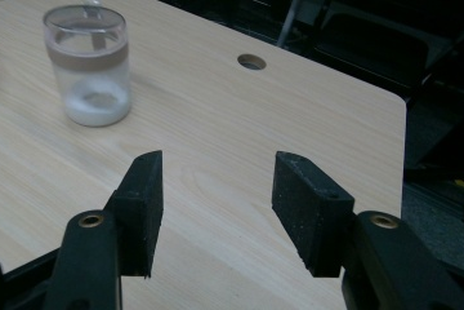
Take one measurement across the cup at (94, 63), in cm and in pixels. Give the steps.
Actual size ~ 7.3 cm
Endpoints: (54, 72), (127, 57)
Apparent size = sqrt((127 - 54)**2 + (72 - 57)**2) = 75 px
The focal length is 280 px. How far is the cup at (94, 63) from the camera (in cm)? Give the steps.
Distance = focal length * actual size / apparent size = 280 * 7.3 / 75 = 27.3 cm
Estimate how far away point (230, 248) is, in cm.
25.0
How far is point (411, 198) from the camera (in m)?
1.21
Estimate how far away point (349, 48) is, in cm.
108.0
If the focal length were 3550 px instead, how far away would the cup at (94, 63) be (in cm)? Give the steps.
Distance = focal length * actual size / apparent size = 3550 * 7.3 / 75 = 345.5 cm
